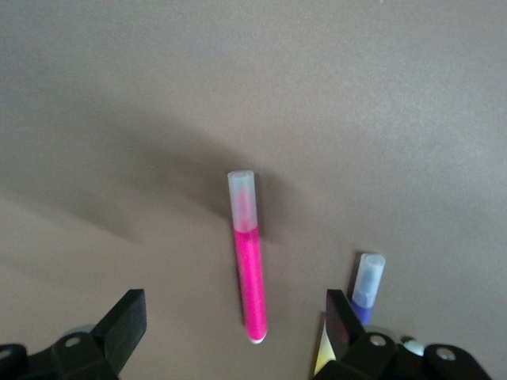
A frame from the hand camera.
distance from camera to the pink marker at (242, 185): 18.2cm
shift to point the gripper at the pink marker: 0.2cm to the right, 6.5cm up
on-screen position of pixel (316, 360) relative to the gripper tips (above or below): below
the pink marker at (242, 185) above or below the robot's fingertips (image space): above
